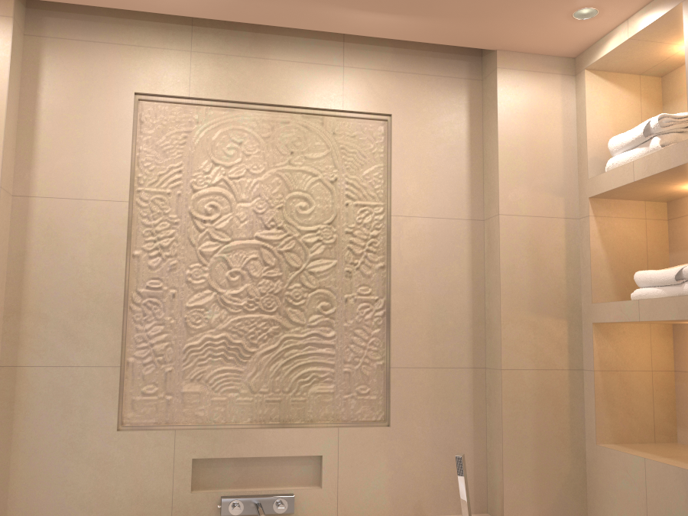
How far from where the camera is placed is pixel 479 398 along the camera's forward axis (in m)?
2.88

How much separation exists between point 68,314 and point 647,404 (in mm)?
2334

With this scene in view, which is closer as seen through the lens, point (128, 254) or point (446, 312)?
point (128, 254)

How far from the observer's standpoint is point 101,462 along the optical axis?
254cm

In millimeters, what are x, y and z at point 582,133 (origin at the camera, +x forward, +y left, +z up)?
(2908, -1024, 536)

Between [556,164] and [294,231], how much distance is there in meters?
1.16

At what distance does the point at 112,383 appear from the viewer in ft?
8.46

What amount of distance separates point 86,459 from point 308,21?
6.17 ft

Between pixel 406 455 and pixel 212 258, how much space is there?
1128mm

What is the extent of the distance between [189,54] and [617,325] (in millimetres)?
2087

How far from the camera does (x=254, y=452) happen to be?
266cm

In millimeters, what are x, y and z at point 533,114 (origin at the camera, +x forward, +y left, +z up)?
(2917, -819, 619)

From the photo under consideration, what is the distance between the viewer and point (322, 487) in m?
2.70

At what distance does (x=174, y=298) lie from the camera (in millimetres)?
2684

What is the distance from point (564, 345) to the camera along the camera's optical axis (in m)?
2.82

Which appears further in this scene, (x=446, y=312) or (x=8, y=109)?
(x=446, y=312)

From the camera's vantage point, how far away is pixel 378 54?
9.70ft

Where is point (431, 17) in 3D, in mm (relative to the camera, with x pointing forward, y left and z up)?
(2627, -340, 935)

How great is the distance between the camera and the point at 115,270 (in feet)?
8.61

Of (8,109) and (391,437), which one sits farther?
(391,437)

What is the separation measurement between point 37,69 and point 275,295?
128cm
